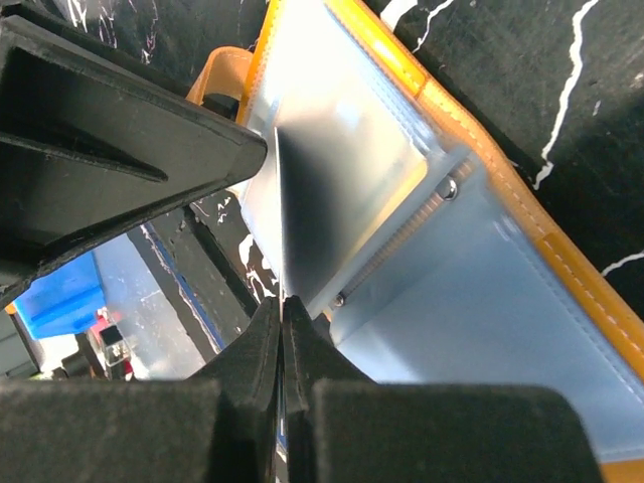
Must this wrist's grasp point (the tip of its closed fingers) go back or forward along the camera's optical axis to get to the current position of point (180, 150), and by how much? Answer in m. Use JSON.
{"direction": "back", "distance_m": 0.019}

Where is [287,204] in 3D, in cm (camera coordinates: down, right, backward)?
(-1.3, -1.3, -15.5)

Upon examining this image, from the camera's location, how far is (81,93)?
0.362ft

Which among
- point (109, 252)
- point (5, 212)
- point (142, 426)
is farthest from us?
point (109, 252)

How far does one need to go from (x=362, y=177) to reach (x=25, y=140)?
8.9 centimetres

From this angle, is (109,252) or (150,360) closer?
(109,252)

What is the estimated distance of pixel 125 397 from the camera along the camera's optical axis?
0.103ft

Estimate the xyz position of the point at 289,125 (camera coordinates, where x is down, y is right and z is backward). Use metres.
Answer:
(-0.037, -0.011, -0.140)

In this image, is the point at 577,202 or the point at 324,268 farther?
the point at 324,268

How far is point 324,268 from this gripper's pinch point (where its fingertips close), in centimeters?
1.9

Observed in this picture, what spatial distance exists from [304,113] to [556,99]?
6.9cm

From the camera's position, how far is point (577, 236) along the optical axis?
3.88 inches

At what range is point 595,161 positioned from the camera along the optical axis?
9.0 cm

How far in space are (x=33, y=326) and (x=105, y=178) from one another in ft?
1.894

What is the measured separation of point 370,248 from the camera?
0.134 metres

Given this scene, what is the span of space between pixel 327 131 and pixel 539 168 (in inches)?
2.26

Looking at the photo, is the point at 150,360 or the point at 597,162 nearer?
the point at 597,162

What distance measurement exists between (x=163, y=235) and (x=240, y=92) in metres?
0.193

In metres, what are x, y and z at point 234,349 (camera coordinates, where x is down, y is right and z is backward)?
(0.023, -0.019, -0.093)

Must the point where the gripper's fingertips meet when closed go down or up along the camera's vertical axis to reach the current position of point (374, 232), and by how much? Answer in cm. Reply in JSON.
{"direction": "up", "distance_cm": 2.3}

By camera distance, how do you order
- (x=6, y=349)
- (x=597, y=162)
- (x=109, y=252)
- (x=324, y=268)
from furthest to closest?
(x=6, y=349) → (x=109, y=252) → (x=324, y=268) → (x=597, y=162)

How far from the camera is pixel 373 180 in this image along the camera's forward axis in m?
0.122

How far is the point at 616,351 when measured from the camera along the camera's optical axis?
0.308ft

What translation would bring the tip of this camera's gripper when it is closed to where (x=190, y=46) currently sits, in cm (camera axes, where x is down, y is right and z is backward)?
(-10.4, -4.3, -3.6)

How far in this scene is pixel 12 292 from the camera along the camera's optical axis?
4.40 inches

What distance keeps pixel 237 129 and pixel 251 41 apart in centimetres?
3.8

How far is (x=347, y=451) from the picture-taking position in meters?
0.030
